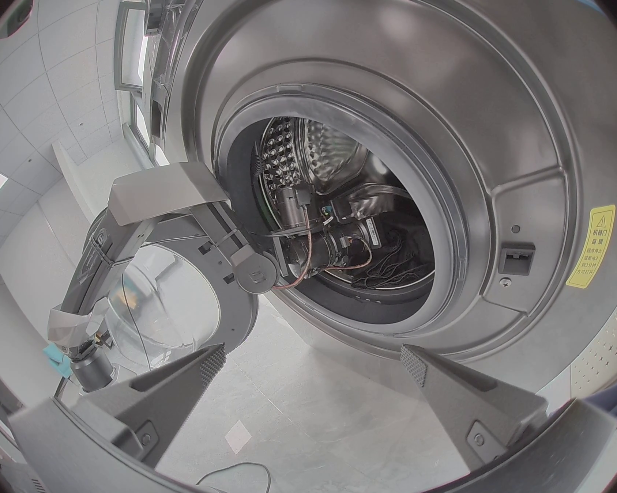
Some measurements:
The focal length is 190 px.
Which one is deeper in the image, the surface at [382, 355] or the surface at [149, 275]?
The surface at [149, 275].
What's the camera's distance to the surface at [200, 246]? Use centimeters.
About 32.3 cm.
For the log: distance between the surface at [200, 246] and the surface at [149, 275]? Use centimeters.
About 14.7 cm.
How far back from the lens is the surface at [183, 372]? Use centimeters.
About 5.9 cm.
